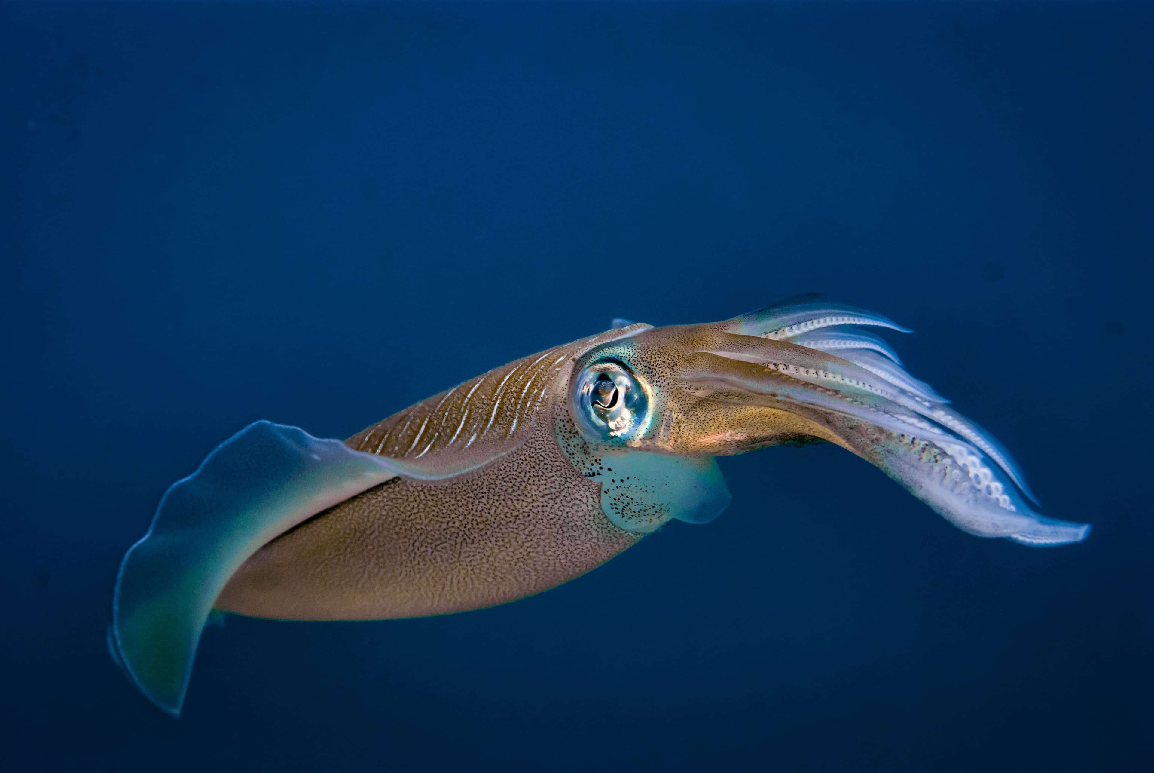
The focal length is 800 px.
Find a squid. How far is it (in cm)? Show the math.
Location: (537, 476)
Edges: (121, 574), (945, 400)
Apparent span = sqrt((945 - 121)^2 + (574 - 400)^2) = 842 px
Real span ≈ 22.0 cm
Distance from the camera = focal length * real span / apparent span = 800 * 22.0 / 842 = 20.9 cm
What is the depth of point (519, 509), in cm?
22.3
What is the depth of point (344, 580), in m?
0.230
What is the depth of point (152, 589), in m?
0.192
